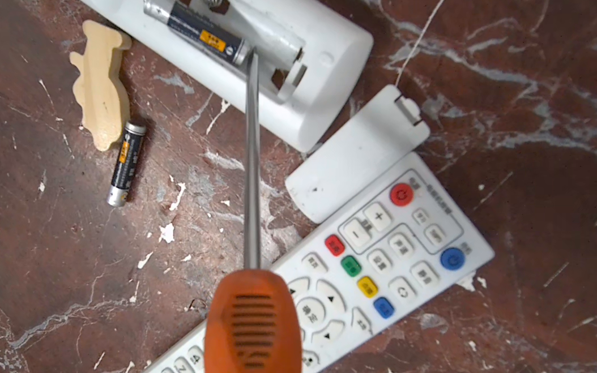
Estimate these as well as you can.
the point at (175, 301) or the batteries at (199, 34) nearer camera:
The batteries at (199, 34).
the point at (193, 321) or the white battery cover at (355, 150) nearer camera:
The white battery cover at (355, 150).
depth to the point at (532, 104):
16 cm.
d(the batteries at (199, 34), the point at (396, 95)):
8 cm.
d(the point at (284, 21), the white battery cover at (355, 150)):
6 cm.
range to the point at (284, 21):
15 cm.
